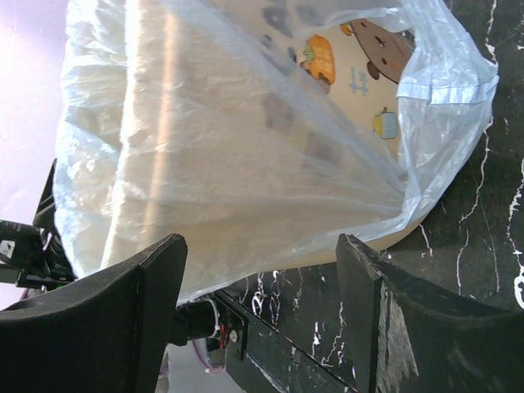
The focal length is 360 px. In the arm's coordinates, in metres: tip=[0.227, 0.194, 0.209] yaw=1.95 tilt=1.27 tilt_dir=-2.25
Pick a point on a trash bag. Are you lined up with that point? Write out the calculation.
Trash bag: at (251, 172)
Spot straight below the gripper: (492, 238)
Offset right in the image: about 0.002 m
Offset up in the image: about 0.029 m
Image right, in the arm's axes = (cos(yaw), sin(yaw)) = (cos(1.95), sin(1.95)) = (-0.370, 0.929)
Image up, in the arm's axes = (-sin(yaw), cos(yaw)) = (-0.929, -0.370)
Move = offset right * image right + offset up * image up = 0.002 * (-0.370, 0.929) + 0.029 * (-0.929, -0.370) = (-0.028, -0.009) m
New position = tip + move = (0.227, 0.194) + (-0.028, -0.009) = (0.199, 0.185) m
Distance to move = sqrt((-0.028)^2 + (-0.009)^2) = 0.029 m
Lined up (within 0.02 m)? 0.029 >= 0.02, so no
